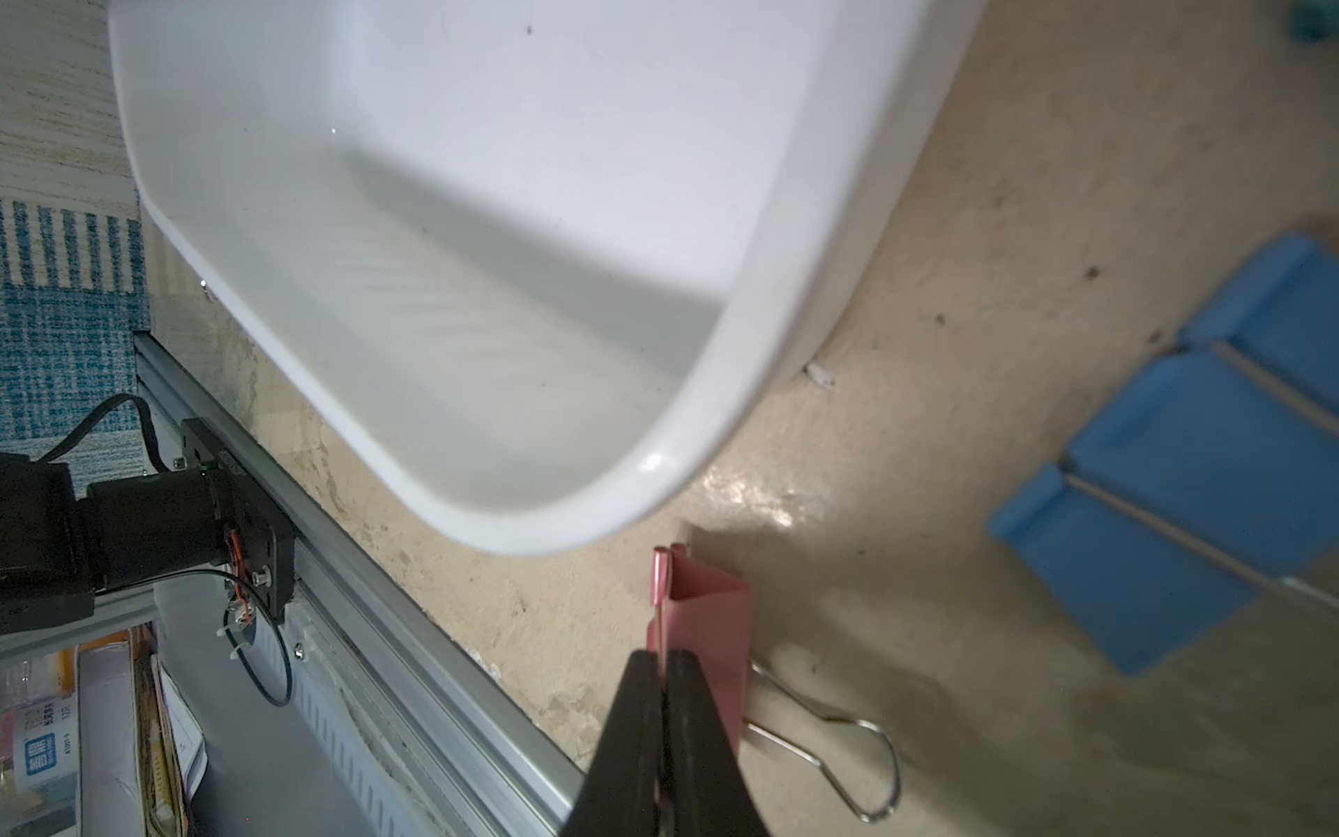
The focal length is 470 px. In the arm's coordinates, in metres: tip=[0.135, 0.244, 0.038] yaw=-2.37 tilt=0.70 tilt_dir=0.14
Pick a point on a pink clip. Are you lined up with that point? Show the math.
Pink clip: at (706, 616)
Going straight down, the gripper lands at: (728, 620)
Gap right in the picture ≈ 0.005 m, ignoring height (the point only appears left of the landing spot because of the viewpoint)
Gap up in the picture ≈ 0.011 m
Picture right, in the arm's axes = (cos(yaw), sin(yaw)) = (cos(-2.37), sin(-2.37)) = (-0.717, -0.697)
Picture up, in the arm's axes = (-sin(yaw), cos(yaw)) = (0.697, -0.717)
Move = gap right * picture right + gap up * picture up = 0.005 * (-0.717, -0.697) + 0.011 * (0.697, -0.717) = (0.004, -0.011) m
Goal = tip + move = (0.135, 0.244) + (0.004, -0.011) = (0.139, 0.233) m
Distance to move = sqrt(0.004^2 + (-0.011)^2) = 0.012 m
Lined up (within 0.02 m)? 0.012 < 0.02, so yes
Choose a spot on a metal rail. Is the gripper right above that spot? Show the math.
Metal rail: at (383, 592)
Going straight down, the gripper lands at: (728, 620)
Gap right in the picture ≈ -0.191 m
Gap up in the picture ≈ -0.043 m, ignoring height (the point only appears above the landing spot because of the viewpoint)
Picture right, in the arm's axes = (cos(yaw), sin(yaw)) = (cos(-2.37), sin(-2.37)) = (-0.717, -0.697)
Picture up, in the arm's axes = (-sin(yaw), cos(yaw)) = (0.697, -0.717)
Move = gap right * picture right + gap up * picture up = -0.191 * (-0.717, -0.697) + (-0.043) * (0.697, -0.717) = (0.107, 0.164) m
Goal = tip + move = (0.135, 0.244) + (0.107, 0.164) = (0.242, 0.408) m
Distance to move = sqrt(0.107^2 + 0.164^2) = 0.196 m
Lined up (within 0.02 m)? 0.196 >= 0.02, so no
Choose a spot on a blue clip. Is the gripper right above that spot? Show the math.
Blue clip: at (1188, 508)
Going straight down, the gripper lands at: (728, 620)
Gap right in the picture ≈ 0.074 m
Gap up in the picture ≈ 0.041 m
Picture right, in the arm's axes = (cos(yaw), sin(yaw)) = (cos(-2.37), sin(-2.37)) = (-0.717, -0.697)
Picture up, in the arm's axes = (-sin(yaw), cos(yaw)) = (0.697, -0.717)
Move = gap right * picture right + gap up * picture up = 0.074 * (-0.717, -0.697) + 0.041 * (0.697, -0.717) = (-0.024, -0.081) m
Goal = tip + move = (0.135, 0.244) + (-0.024, -0.081) = (0.111, 0.163) m
Distance to move = sqrt((-0.024)^2 + (-0.081)^2) = 0.084 m
Lined up (within 0.02 m)? 0.084 >= 0.02, so no
